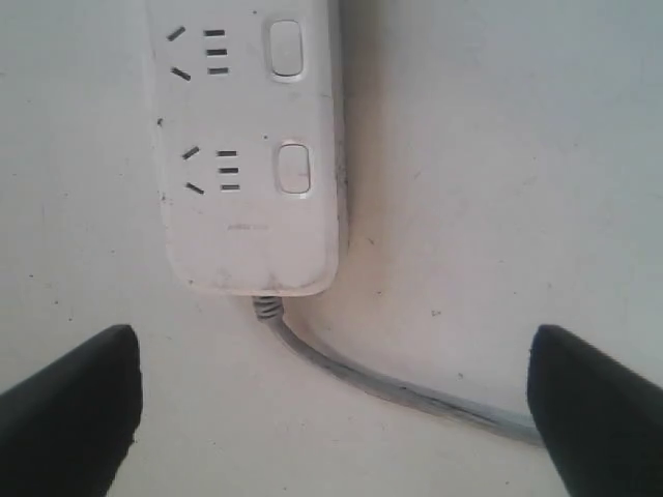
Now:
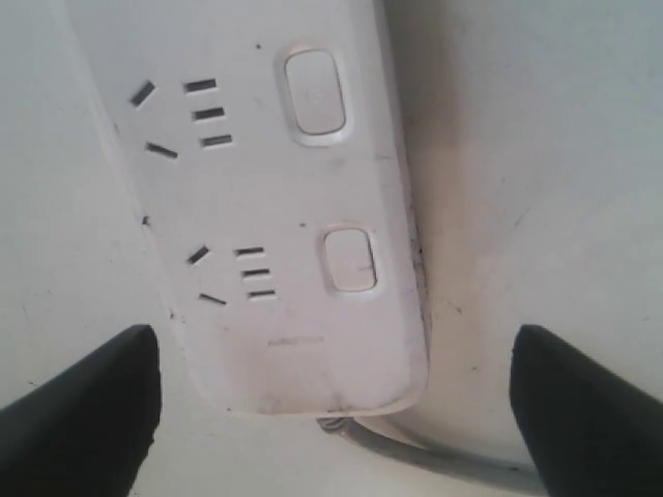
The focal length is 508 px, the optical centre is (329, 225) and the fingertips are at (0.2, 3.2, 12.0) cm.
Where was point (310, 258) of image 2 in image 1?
[267, 163]
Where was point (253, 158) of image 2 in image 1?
[240, 86]
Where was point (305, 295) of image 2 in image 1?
[260, 191]
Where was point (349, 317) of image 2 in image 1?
[288, 211]
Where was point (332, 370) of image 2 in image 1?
[271, 253]
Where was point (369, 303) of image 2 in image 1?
[303, 203]
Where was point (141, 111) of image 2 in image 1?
[173, 44]
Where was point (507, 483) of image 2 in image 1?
[399, 395]
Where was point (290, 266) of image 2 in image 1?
[253, 167]
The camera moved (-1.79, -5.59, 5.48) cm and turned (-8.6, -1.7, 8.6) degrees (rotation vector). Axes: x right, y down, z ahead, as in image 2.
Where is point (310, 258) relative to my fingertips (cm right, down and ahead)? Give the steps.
Same point in image 1: (267, 163)
Lens distortion: small
Corrected for the turn = (267, 163) rotated by (8.6, 1.7, -8.6) degrees = (266, 93)
Shift in y = 93 - 258 = -165 px
Pixels from centre = 93 - 225 = -132 px
Depth = (focal length * move down - pixels from centre * move ahead) / shift = (508 * (-5.59) - (-132) * 5.48) / (-165) = (-2839.72 - (-723.36)) / (-165) = -2116.36 / (-165) = 12.8 cm
Right of the camera = (x - centre x) * depth / focal length = (310 - 329) * 12.8 / 508 = -0.5 cm
Down from the camera = (y - centre y) * depth / focal length = (258 - 225) * 12.8 / 508 = 0.8 cm
Offset = (right, down, depth) - fingertips = (-0.5, 0.8, 12.8) - (0.2, 3.2, 12.0) = (-0.7, -2.4, 0.8) cm
If I closed now, would that point be between the fingertips? no
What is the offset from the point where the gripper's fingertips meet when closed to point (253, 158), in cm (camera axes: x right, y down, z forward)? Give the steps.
Same point in image 1: (240, 86)
Lens distortion: small
Corrected for the turn = (240, 86) rotated by (8.6, 1.7, -8.6) degrees = (225, 16)
Shift in y = 16 - 158 = -142 px
Pixels from centre = 16 - 225 = -209 px
Depth = (focal length * move down - pixels from centre * move ahead) / shift = (508 * (-5.59) - (-209) * 5.48) / (-142) = (-2839.72 - (-1145.32)) / (-142) = -1694.4 / (-142) = 11.9 cm
Right of the camera = (x - centre x) * depth / focal length = (253 - 329) * 11.9 / 508 = -1.8 cm
Down from the camera = (y - centre y) * depth / focal length = (158 - 225) * 11.9 / 508 = -1.6 cm
Offset = (right, down, depth) - fingertips = (-1.8, -1.6, 11.9) - (0.2, 3.2, 12.0) = (-2.0, -4.8, -0.1) cm
If I closed now, would that point be between the fingertips? no
